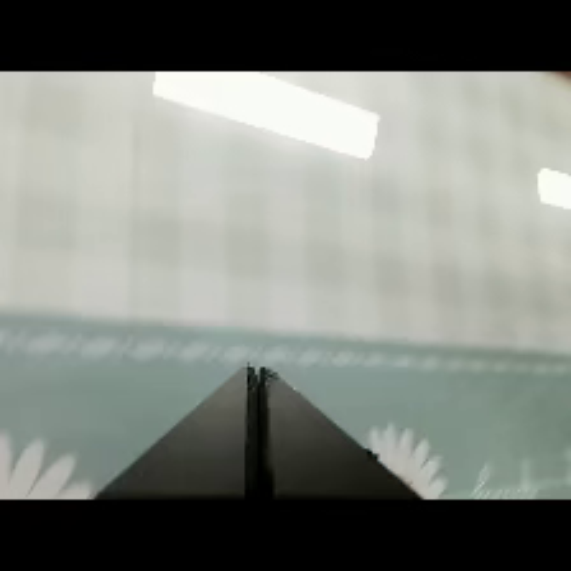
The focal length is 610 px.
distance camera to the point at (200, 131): 49.7 centimeters
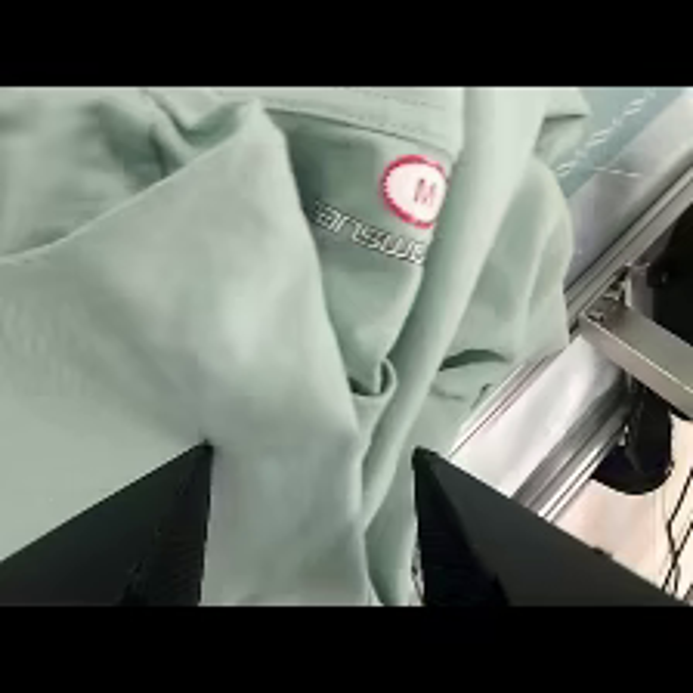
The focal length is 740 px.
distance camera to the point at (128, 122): 23.5 centimeters
